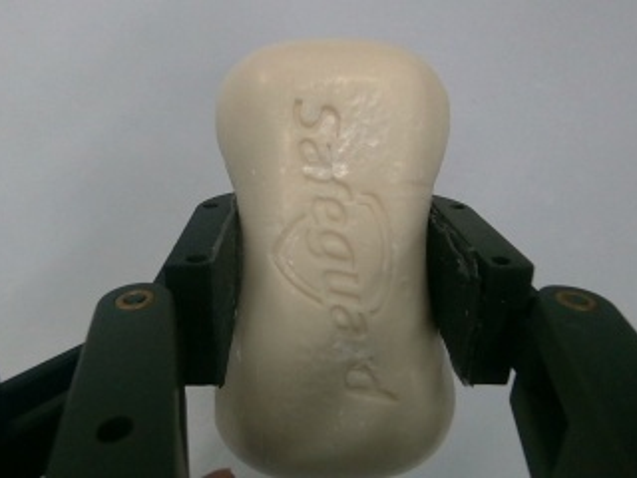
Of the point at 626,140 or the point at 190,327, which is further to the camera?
the point at 626,140

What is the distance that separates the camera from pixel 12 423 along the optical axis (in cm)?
5.9

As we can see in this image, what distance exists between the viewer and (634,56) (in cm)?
20.5

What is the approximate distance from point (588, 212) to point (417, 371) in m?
0.15

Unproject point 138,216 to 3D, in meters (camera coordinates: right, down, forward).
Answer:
(-0.073, -0.009, 0.171)

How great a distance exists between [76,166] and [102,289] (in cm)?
5.3

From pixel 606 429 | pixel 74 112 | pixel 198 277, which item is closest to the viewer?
pixel 606 429

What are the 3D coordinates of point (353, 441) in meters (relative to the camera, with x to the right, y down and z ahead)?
(0.006, 0.036, 0.077)

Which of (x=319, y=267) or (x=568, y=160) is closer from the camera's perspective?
(x=319, y=267)

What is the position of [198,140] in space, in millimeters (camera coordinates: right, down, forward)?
(-51, -41, 179)

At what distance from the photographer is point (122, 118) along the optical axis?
7.04 inches

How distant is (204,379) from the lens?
0.08m

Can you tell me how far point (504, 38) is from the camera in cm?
20.0

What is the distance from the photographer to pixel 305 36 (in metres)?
0.19

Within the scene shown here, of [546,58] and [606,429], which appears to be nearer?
[606,429]

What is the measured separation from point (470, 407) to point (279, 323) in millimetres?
120

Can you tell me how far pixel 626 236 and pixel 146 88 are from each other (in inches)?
8.43

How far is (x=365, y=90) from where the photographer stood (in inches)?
3.06

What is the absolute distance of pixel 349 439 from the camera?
0.08 metres

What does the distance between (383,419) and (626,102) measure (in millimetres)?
201

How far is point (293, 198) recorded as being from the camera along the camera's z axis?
0.256ft

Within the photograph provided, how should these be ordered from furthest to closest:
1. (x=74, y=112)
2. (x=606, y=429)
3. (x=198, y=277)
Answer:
(x=74, y=112) > (x=198, y=277) > (x=606, y=429)
